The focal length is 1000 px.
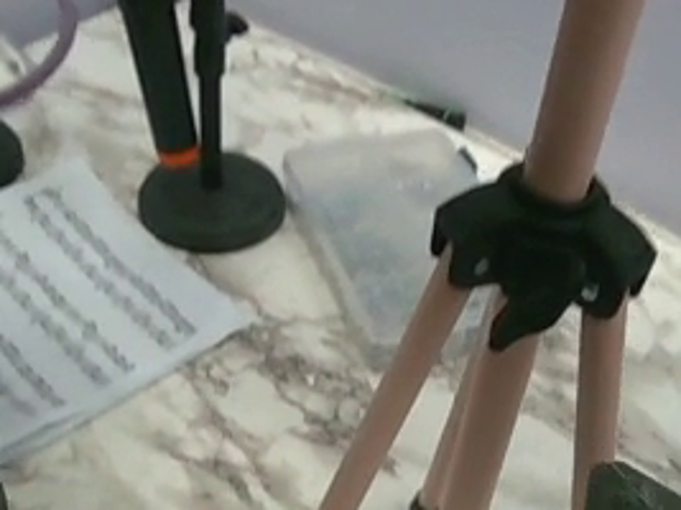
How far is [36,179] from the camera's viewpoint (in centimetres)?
75.3

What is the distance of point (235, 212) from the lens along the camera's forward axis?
0.747m

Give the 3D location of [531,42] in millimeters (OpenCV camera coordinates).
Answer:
(152, -168, 819)

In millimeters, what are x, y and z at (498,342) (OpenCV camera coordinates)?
(44, 25, 282)

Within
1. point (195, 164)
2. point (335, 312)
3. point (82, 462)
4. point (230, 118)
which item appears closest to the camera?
point (82, 462)

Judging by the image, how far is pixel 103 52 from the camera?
0.936m

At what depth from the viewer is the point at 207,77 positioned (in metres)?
0.699

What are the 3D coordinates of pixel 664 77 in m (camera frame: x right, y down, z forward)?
(0.240, -0.130, 0.758)

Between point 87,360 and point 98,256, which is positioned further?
point 98,256

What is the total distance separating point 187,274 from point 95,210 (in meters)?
0.097

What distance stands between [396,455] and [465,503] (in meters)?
0.233

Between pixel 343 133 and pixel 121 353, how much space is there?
30.5 centimetres

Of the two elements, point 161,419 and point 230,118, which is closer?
point 161,419

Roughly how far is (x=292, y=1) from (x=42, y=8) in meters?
0.243

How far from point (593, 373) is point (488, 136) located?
1.980 feet

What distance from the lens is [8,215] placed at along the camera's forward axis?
737 millimetres

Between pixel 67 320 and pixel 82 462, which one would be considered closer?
pixel 82 462

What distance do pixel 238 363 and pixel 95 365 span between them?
0.304 ft

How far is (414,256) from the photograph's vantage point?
692 millimetres

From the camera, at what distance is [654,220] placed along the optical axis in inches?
31.96

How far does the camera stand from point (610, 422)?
1.016 ft

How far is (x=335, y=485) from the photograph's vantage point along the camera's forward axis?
1.164 feet

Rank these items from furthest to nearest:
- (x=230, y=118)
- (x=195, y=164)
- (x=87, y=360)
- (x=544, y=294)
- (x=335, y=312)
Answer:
(x=230, y=118) → (x=195, y=164) → (x=335, y=312) → (x=87, y=360) → (x=544, y=294)
